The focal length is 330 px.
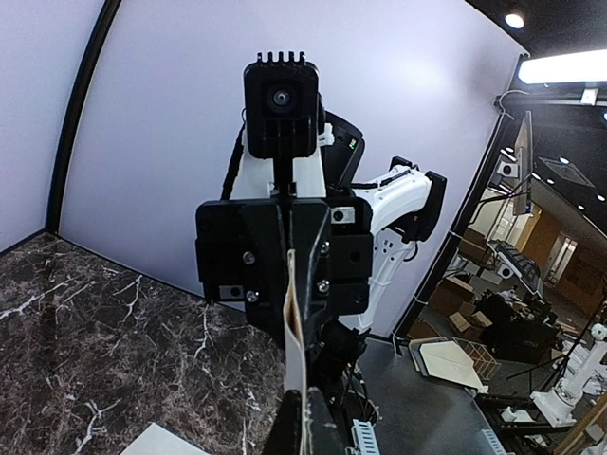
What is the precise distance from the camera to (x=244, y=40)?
2.074 feet

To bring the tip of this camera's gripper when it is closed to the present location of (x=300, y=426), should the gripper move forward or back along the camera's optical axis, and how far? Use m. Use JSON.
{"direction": "back", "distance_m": 0.023}

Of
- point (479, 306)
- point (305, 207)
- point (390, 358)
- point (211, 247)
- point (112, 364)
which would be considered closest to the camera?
point (305, 207)

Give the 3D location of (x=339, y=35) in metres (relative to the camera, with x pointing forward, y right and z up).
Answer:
(0.634, 0.097, 0.430)

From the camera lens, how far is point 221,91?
0.665 metres

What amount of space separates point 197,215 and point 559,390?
3.687ft

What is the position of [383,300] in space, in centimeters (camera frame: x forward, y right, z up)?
(84.1, 23.6, -19.1)

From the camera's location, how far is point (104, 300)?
1.854ft

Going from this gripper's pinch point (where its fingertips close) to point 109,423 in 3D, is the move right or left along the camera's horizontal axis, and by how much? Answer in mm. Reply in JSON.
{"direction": "left", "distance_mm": 257}

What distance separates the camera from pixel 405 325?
85.8 cm

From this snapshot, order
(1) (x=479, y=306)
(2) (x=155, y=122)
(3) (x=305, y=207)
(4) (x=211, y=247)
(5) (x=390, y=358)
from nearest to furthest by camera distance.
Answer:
(3) (x=305, y=207) → (4) (x=211, y=247) → (2) (x=155, y=122) → (5) (x=390, y=358) → (1) (x=479, y=306)

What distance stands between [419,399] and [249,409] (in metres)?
0.417

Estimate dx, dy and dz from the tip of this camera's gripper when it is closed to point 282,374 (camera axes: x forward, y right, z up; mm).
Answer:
(502, -29, -231)

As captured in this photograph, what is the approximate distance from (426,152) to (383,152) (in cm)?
10.9

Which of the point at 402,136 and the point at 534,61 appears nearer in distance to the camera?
the point at 534,61

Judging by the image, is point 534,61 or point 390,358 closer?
point 534,61

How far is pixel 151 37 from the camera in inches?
24.27

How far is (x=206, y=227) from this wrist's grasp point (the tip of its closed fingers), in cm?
11.2

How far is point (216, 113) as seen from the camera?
2.228 ft

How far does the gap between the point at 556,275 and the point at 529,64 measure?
14.331 ft

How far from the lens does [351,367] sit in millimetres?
636

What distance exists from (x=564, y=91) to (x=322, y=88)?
1.689 ft

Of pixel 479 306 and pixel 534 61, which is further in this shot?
pixel 479 306

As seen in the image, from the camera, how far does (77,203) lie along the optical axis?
725 millimetres

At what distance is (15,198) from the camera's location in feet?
1.771

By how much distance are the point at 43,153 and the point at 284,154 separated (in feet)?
2.446

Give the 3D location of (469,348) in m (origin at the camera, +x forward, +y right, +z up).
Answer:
(2.580, 1.599, -1.101)
